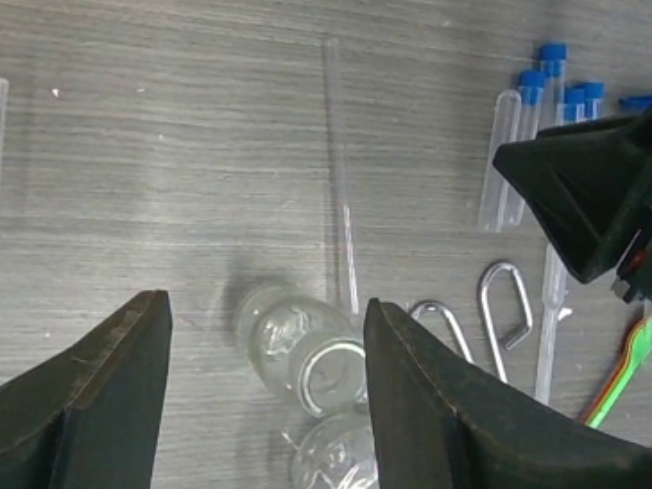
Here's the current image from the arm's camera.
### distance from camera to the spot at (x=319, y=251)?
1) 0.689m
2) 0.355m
2

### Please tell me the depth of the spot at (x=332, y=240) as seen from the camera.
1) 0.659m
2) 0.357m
2

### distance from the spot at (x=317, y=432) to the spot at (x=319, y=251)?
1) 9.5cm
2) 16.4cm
1

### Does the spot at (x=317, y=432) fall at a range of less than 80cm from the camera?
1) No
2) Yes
2

